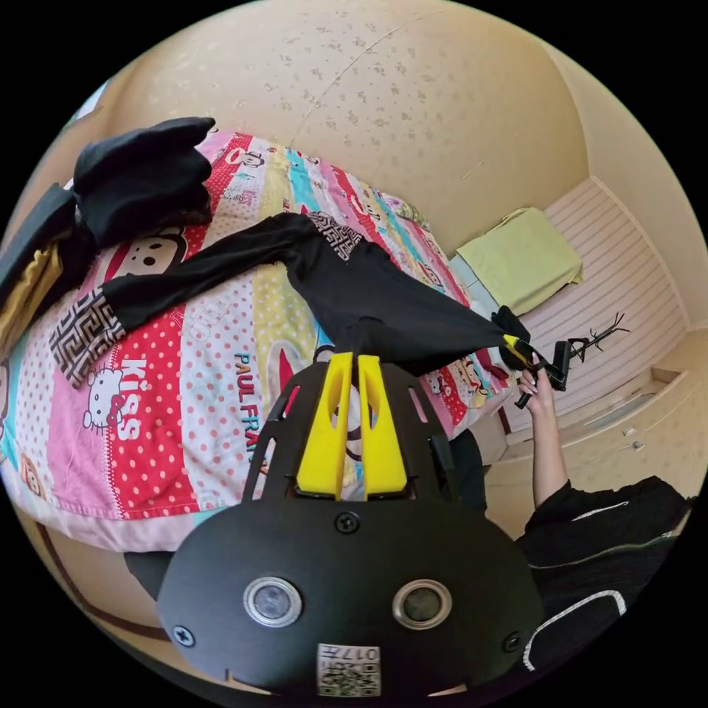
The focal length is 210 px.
Input: Is the surface at (x=258, y=419) more remote from the camera than the surface at (x=285, y=433)?
Output: yes
Input: Is the surface at (x=502, y=315) more remote from the camera than the surface at (x=262, y=417)?
Output: yes
Input: Is the surface at (x=402, y=203) more remote from the camera than the surface at (x=506, y=318)?
Output: yes
Input: In three-dimensional space, how far apart are the surface at (x=502, y=315) and the surface at (x=262, y=417), in centimeters? Digits only.
Output: 98.5
Input: If I'm looking through this camera, how far away is the surface at (x=439, y=241), in centimeters? Digits only.
Output: 174.1
Input: Can you measure the surface at (x=285, y=433) to the surface at (x=506, y=318), in centimeters? Digits only.
Output: 100.4
